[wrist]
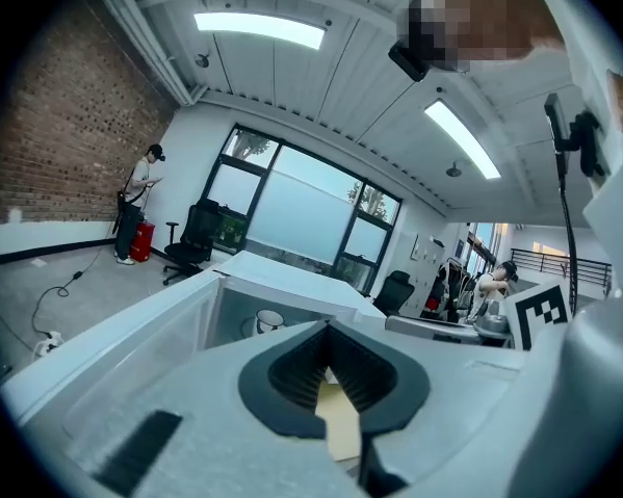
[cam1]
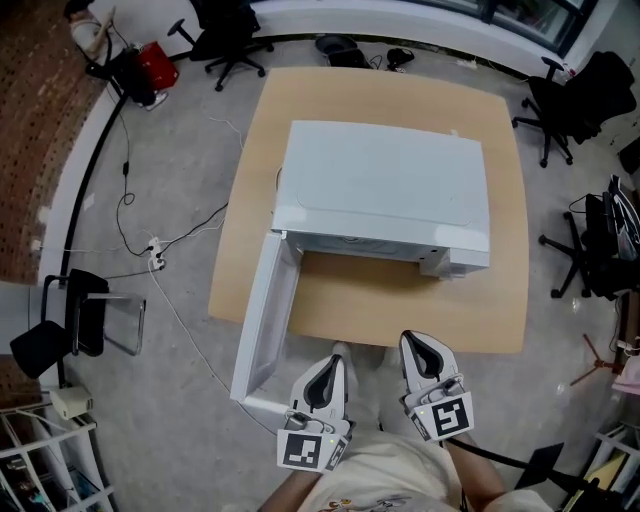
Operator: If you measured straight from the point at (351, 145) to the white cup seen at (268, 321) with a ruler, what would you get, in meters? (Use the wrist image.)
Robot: 2.81 m.
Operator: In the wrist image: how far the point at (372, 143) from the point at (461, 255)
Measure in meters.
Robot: 3.55 m.
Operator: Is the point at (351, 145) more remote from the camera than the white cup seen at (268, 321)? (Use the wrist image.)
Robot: Yes.
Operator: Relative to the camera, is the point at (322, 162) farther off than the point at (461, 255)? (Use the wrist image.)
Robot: No.
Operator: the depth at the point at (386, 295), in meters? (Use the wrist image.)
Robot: 2.11 m.
